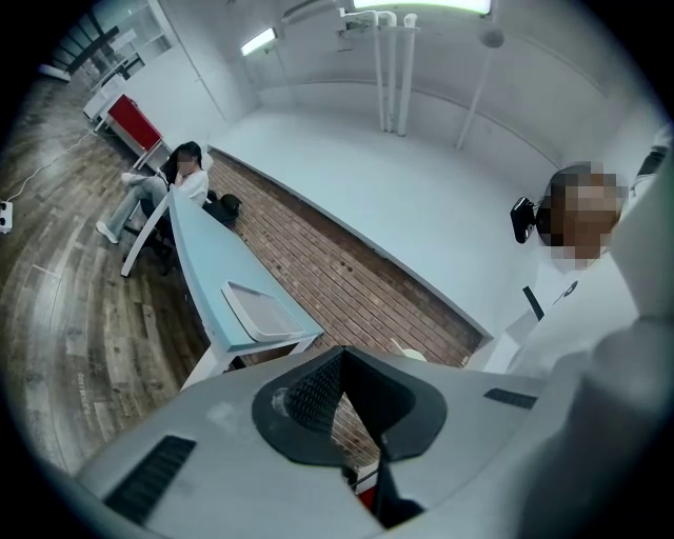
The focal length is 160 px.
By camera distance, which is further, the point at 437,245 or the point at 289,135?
the point at 289,135

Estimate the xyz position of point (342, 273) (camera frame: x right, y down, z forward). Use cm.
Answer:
(1.0, 3.0, 120.3)

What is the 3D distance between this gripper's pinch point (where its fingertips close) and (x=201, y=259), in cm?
61.9

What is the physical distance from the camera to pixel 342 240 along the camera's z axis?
1.292 meters

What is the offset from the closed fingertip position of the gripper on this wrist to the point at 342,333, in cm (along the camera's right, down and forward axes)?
(0.1, 39.1, 95.0)

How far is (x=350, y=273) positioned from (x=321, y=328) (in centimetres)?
45.6

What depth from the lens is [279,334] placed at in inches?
17.92

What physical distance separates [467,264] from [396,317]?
622 mm

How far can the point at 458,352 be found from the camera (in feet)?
2.935

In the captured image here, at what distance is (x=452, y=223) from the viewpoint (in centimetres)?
105.5

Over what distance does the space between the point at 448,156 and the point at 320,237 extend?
5.286ft

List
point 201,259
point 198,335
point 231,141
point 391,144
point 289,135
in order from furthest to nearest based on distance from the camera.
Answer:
point 231,141 → point 289,135 → point 391,144 → point 198,335 → point 201,259

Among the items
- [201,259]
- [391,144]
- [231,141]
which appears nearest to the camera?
[201,259]

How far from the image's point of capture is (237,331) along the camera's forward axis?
0.345 m

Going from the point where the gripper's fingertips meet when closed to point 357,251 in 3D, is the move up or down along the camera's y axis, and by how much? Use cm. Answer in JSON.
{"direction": "up", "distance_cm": 19.7}

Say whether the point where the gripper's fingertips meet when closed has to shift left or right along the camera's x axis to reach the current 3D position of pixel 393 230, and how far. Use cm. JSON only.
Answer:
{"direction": "right", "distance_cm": 36.6}

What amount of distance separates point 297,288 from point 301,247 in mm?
354

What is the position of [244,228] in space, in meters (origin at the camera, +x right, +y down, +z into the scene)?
(-1.011, -0.422, 1.496)

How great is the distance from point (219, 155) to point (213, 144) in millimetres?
568

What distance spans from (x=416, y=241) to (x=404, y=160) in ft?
3.041

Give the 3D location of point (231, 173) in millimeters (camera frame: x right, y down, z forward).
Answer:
(-1704, -1488, 1955)

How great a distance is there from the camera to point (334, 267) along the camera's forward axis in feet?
4.016

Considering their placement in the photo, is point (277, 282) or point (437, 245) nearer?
point (437, 245)

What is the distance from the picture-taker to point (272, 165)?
158.9 centimetres

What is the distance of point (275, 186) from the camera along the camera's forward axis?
5.394ft

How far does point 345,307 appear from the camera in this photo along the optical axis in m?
1.114

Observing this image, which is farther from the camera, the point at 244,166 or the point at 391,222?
the point at 244,166
